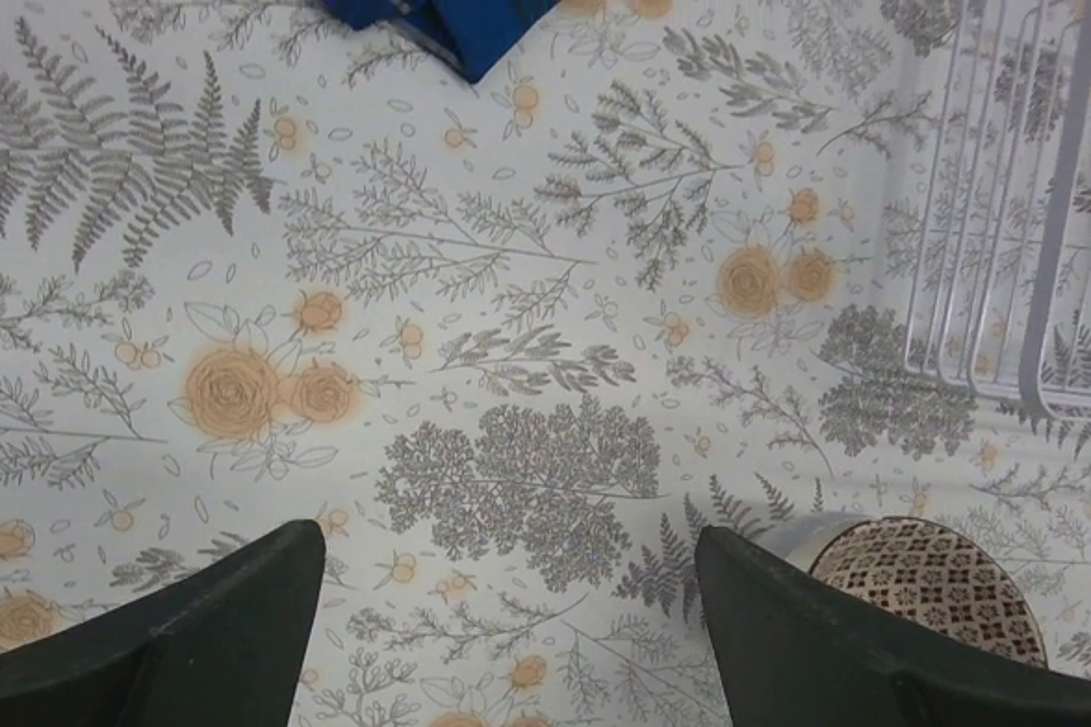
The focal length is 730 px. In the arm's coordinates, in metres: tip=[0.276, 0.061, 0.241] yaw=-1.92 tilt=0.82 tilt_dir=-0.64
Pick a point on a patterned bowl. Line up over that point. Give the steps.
Patterned bowl: pixel (928, 583)
Going straight down, the gripper lands at: (379, 444)
Gap right in the picture ≈ 0.265 m
Gap up in the picture ≈ -0.070 m
Picture right, in the arm's axes = (cos(yaw), sin(yaw)) = (cos(-1.92), sin(-1.92)) = (-0.342, -0.940)
Picture up, in the arm's axes = (-sin(yaw), cos(yaw)) = (0.940, -0.342)
Move = gap right × picture right + gap up × picture up = 0.265 × (-0.342, -0.940) + (-0.070) × (0.940, -0.342) = (-0.156, -0.225) m
New position = tip + move = (0.276, 0.061) + (-0.156, -0.225) = (0.120, -0.164) m
Length of the move = √((-0.156)² + (-0.225)²) = 0.274 m
Lined up before moving (within 0.02 m)? 0.274 ≥ 0.02, so no
